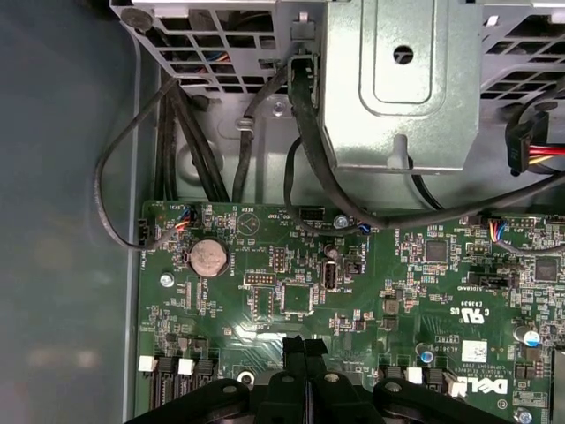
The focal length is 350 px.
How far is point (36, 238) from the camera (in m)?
0.121
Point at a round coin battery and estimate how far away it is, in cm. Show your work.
Pixel: (208, 255)
Edges: (188, 257), (229, 257)
Apparent size = 229 - 188 = 41 px
Real size ≈ 2.2 cm
Depth = focal length * real size / apparent size = 350 * 2.2 / 41 = 18.8 cm
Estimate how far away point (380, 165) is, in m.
0.109
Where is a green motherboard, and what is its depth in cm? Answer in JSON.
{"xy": [397, 300], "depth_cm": 18.6}
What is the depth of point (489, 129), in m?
0.200
